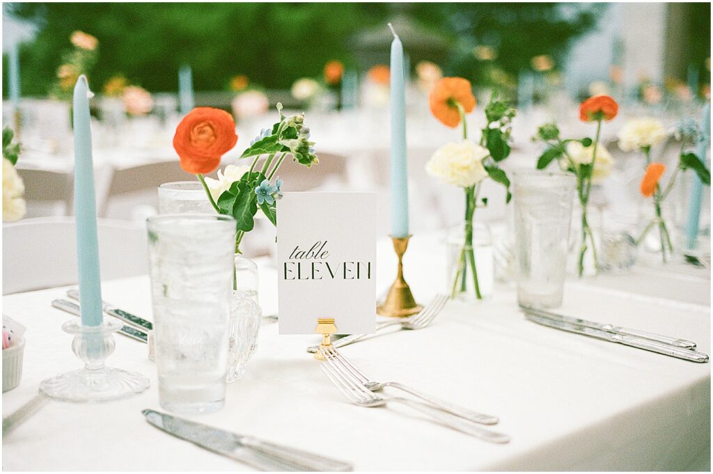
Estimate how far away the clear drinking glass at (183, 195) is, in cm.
87.9
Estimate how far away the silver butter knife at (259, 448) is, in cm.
58.2
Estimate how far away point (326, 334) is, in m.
0.854
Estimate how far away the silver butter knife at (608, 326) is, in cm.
92.2
